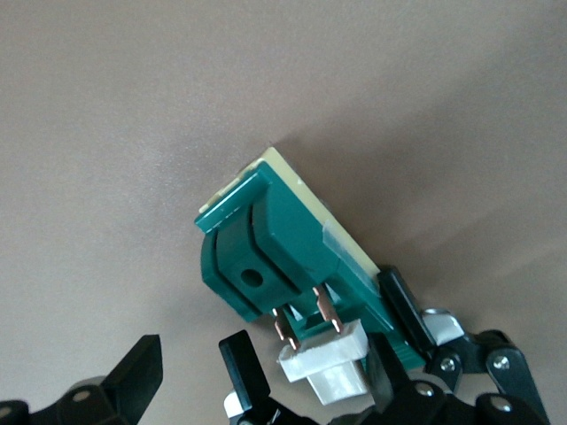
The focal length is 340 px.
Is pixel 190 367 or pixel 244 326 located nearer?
pixel 244 326

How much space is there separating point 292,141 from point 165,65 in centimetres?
6.4

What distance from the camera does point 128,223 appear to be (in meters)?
0.185

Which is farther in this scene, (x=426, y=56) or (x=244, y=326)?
(x=244, y=326)

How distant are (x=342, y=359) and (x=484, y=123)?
11.2 centimetres

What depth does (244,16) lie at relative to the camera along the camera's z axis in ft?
0.437

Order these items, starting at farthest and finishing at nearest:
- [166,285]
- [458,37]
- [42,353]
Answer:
[42,353]
[166,285]
[458,37]

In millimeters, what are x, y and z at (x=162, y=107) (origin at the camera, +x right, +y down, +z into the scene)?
(-56, -48, 154)

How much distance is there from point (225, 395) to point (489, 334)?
17.0cm

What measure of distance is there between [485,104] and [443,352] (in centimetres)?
10.7

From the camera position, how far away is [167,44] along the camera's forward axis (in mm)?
142

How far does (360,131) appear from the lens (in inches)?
5.70

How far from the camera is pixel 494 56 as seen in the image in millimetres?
125

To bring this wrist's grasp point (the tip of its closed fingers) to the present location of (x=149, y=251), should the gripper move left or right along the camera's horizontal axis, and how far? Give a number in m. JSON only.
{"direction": "left", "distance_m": 0.065}

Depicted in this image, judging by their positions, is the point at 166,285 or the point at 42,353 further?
the point at 42,353

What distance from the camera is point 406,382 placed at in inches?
4.36

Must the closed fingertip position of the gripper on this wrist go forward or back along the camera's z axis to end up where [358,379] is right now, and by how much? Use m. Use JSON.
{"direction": "back", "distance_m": 0.021}

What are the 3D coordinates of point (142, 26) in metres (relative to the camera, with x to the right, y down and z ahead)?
(-0.059, -0.078, 0.141)

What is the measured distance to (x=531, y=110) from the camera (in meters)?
0.131

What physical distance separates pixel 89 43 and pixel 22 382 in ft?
0.876

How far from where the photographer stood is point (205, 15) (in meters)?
0.135

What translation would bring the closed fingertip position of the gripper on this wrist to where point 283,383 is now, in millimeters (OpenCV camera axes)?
(9, 49, 55)

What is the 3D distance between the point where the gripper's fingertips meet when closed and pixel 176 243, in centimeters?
6.9

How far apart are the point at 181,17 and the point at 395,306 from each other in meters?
0.152

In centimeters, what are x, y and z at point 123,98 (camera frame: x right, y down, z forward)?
(-7.4, -5.3, 15.5)

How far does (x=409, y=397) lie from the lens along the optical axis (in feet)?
0.326

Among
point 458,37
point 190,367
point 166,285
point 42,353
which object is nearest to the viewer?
point 458,37
